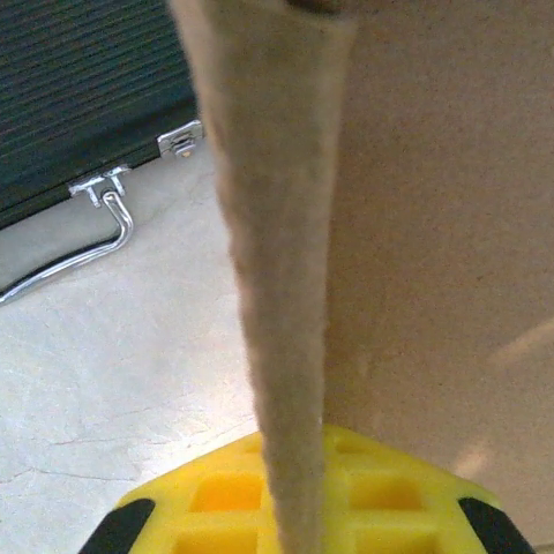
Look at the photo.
If this image were split down the middle into two tiles, which tile would hold the metal handle located at (119, 239), right or left? left
Does the metal handle located at (119, 239) appear somewhere other than right of the photo's centre? yes
Does the black case located at (62, 91) appear somewhere other than left of the photo's centre? no
Suppose the brown cardboard located at (504, 266) gets bumped leftward in the photo. Does that move it toward the centre? yes
Going by the picture, should the brown cardboard located at (504, 266) be shifted right or left to make it less off-centre? left
